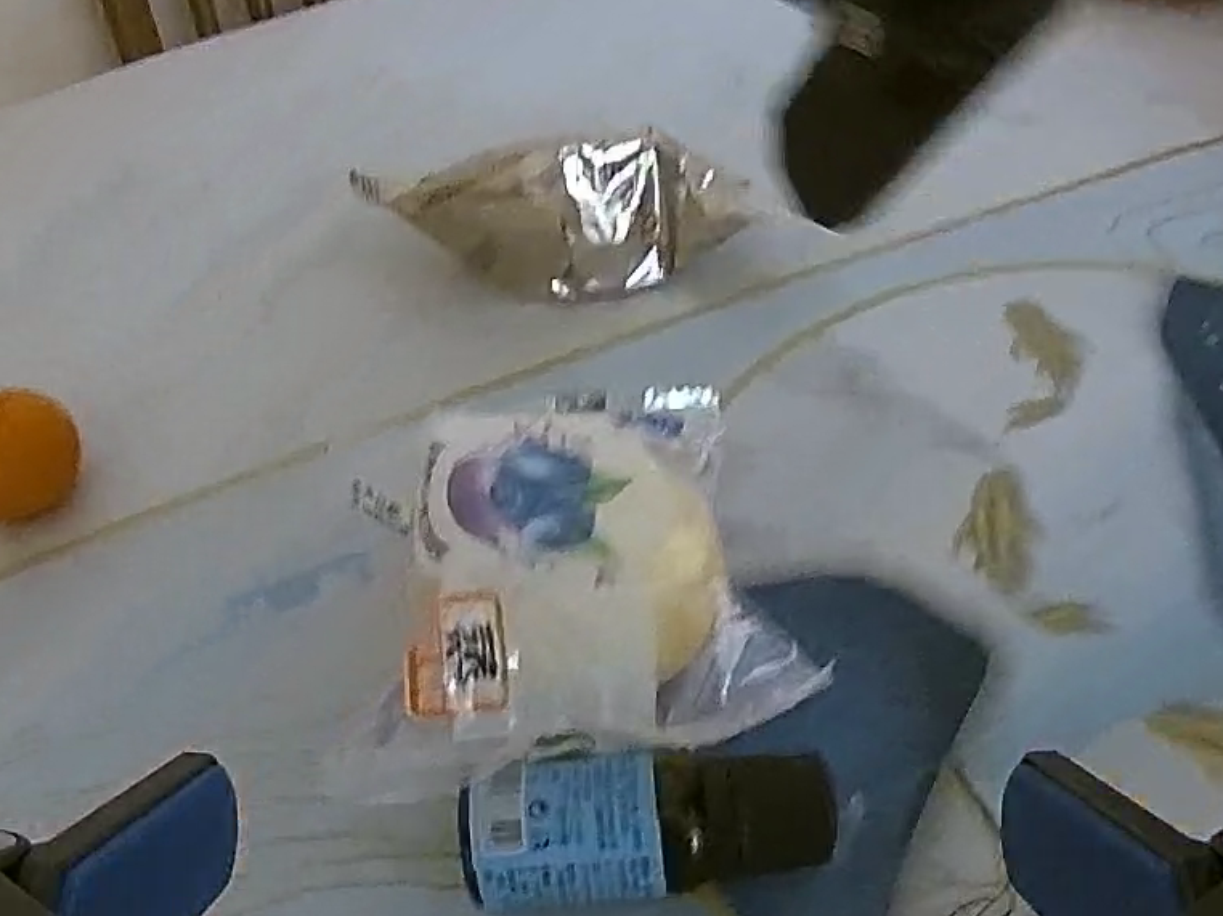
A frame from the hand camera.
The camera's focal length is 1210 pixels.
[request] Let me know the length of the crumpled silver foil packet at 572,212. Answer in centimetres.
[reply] 8.8cm
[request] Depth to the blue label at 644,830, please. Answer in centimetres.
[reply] 18.5cm
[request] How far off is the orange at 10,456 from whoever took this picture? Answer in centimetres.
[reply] 26.7cm
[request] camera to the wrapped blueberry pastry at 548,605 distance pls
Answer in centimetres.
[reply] 19.3cm
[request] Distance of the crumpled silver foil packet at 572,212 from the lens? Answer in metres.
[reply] 0.295m
